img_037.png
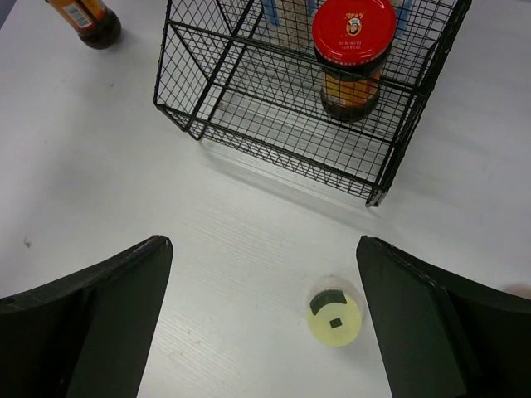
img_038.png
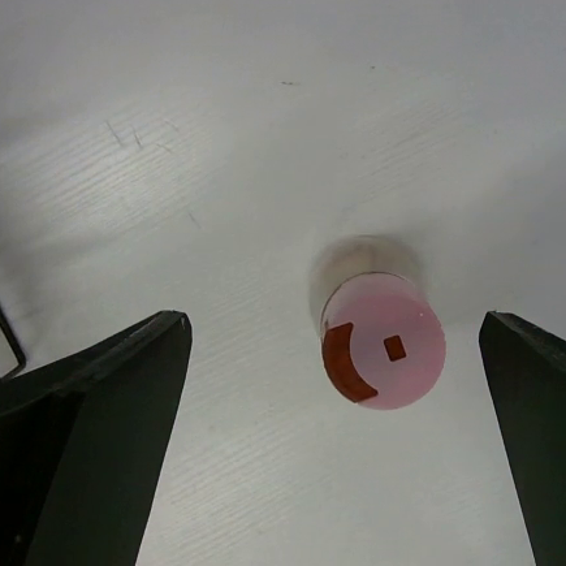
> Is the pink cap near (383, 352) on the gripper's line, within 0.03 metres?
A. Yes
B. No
B.
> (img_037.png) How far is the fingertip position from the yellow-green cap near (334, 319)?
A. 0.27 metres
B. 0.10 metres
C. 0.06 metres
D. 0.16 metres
D.
